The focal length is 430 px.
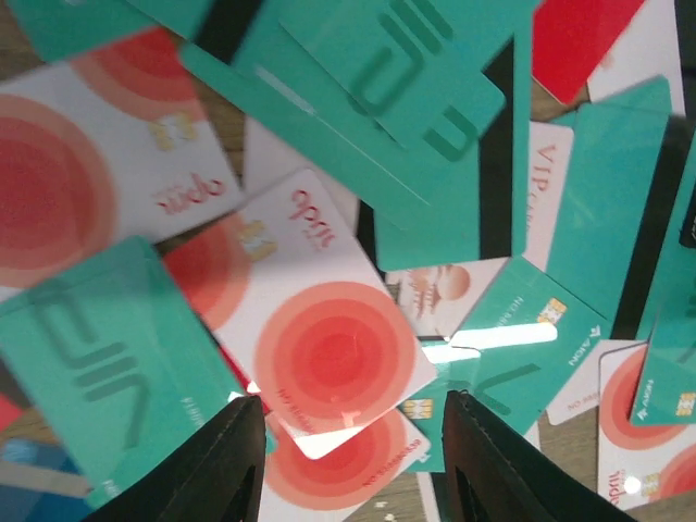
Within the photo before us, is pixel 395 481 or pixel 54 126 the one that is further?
pixel 395 481

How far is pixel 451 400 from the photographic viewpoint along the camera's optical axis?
8.6 centimetres

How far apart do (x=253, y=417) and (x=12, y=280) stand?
9.4 cm

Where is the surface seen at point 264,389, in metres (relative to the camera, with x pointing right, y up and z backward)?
(-0.029, -0.042, -0.142)

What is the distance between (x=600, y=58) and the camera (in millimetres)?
140

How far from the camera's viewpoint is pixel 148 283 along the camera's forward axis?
0.130 metres

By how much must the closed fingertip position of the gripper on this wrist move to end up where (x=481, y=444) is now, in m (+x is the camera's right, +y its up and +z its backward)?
(0.020, 0.006, 0.027)

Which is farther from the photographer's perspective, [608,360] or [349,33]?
[608,360]

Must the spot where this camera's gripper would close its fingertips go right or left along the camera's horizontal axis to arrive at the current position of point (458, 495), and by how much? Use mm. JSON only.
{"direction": "right", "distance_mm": 20}

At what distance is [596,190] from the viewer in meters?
0.151

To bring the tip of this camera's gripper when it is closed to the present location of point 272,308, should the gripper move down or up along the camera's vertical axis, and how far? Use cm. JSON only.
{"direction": "up", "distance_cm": 2.1}

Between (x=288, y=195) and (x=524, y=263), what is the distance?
0.286 feet

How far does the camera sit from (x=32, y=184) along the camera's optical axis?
0.119m

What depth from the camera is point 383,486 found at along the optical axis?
0.162 metres

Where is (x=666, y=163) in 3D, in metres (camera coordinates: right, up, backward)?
(0.114, 0.037, -0.154)

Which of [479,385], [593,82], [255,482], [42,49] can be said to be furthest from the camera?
[479,385]

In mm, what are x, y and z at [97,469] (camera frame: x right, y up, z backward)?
(-85, -68, -141)

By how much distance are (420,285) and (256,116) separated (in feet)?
0.251

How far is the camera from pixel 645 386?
0.178 meters

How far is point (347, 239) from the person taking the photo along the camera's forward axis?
0.138m

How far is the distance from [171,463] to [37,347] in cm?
9.5

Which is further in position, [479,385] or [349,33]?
[479,385]

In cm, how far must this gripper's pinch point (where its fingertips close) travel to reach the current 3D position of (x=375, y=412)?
5.9

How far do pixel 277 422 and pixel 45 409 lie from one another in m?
0.074

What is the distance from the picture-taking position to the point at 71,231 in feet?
0.407

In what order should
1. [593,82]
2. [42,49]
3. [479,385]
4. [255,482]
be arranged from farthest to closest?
[479,385] > [593,82] > [42,49] > [255,482]

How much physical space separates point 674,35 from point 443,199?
0.097m
